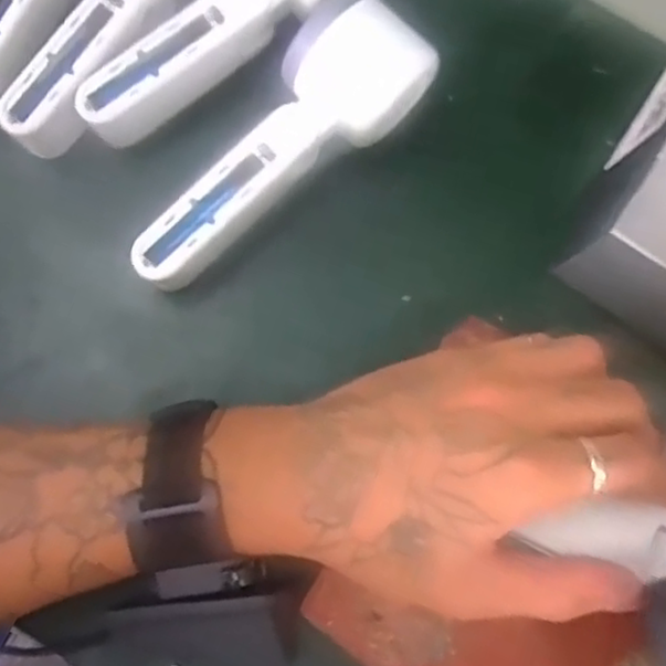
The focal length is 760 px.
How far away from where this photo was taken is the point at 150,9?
34.4 cm

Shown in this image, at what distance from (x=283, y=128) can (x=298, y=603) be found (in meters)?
0.20

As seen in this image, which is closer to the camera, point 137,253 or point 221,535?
point 221,535

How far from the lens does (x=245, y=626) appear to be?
34.0cm

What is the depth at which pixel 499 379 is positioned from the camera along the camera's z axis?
0.28 meters

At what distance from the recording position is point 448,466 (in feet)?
0.85

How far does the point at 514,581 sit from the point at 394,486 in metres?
0.06

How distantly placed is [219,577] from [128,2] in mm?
252

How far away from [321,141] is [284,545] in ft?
0.57

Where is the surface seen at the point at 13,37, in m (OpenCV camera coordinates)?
(-0.145, -0.135, 0.337)

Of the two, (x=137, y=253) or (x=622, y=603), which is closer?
(x=622, y=603)

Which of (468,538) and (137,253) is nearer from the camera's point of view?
(468,538)

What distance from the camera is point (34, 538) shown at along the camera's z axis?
27.8 cm

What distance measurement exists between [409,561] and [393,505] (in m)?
0.02

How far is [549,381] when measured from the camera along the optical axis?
0.28 metres

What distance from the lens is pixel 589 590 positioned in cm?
28.2

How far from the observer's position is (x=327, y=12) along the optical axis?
13.28 inches

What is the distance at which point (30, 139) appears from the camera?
0.34m

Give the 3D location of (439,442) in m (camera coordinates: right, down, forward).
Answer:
(0.036, 0.036, 0.262)

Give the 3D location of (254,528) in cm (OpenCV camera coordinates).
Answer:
(-2.8, 7.0, 28.0)

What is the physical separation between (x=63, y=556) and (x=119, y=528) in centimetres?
2.3
